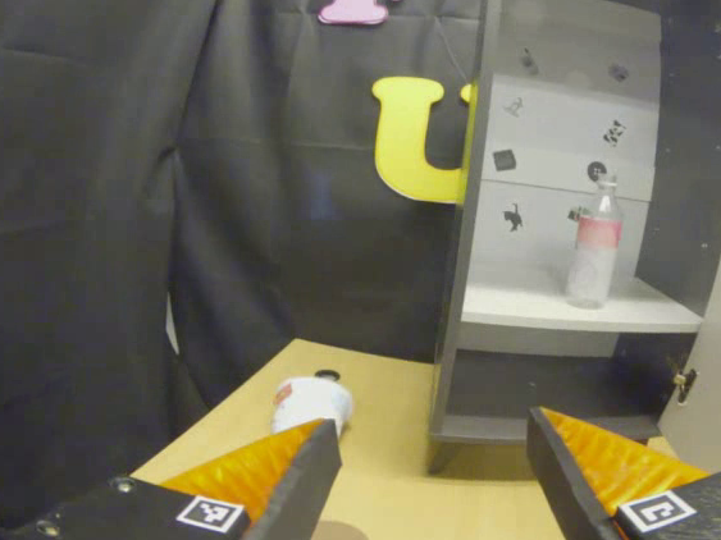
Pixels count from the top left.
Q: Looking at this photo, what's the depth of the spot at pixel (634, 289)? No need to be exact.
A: 7 inches
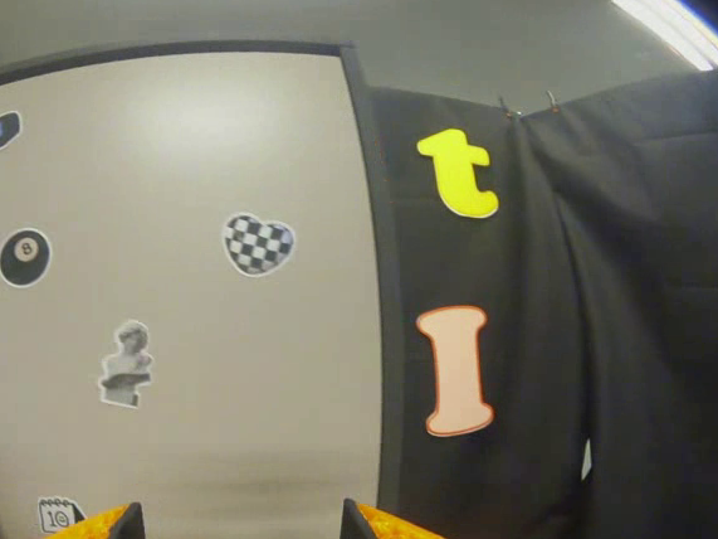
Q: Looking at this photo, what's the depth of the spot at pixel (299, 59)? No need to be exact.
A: 12 inches
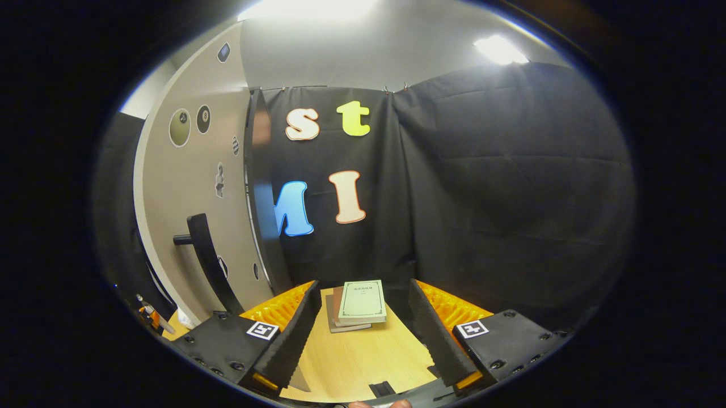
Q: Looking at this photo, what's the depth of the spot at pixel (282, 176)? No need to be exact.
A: 33 inches
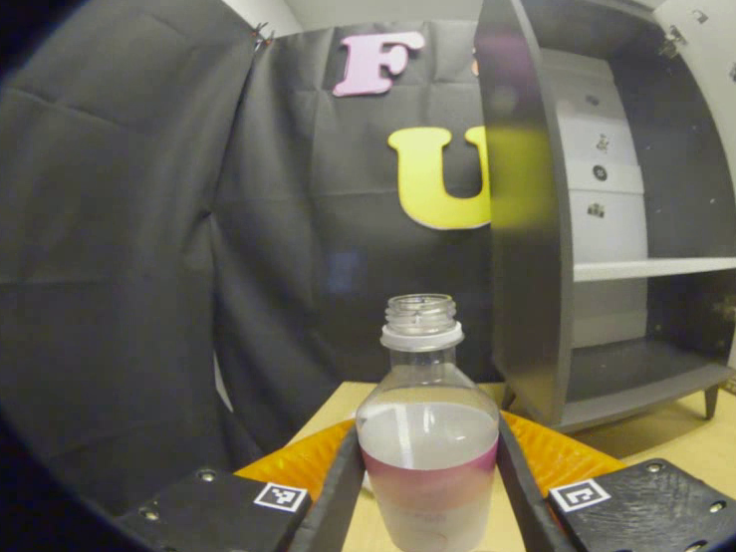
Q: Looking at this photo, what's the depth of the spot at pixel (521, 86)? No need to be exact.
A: 13 inches
